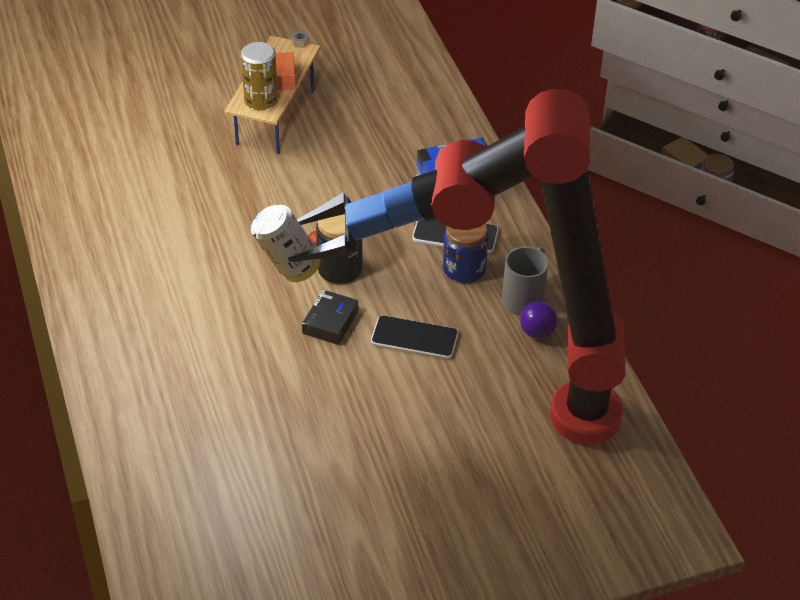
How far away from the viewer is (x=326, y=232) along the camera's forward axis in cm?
271.4

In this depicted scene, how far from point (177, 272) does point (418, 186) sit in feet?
2.351

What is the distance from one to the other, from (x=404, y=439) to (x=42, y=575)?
1.250m

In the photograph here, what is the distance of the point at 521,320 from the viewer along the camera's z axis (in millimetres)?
2690

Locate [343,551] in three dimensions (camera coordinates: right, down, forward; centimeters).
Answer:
(-8.8, 39.4, 239.9)

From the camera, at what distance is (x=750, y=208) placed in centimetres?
414.5

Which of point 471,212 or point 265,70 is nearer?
point 471,212

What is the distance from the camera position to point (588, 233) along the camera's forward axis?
2248 mm

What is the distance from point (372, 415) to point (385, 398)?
43mm

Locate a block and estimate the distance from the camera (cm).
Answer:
[285,71], 300.7 cm

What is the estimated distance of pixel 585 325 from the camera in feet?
7.804

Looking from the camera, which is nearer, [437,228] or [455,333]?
[455,333]

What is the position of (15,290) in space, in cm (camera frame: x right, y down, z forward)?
(-101.2, -2.5, 403.4)

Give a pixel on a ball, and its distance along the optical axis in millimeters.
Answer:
[538, 320], 2668 millimeters

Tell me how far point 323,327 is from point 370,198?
43.9cm

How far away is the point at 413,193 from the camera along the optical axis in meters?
2.258

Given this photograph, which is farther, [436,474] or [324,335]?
[324,335]

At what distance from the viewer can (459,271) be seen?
2.781 meters

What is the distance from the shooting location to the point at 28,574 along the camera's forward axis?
343.0cm
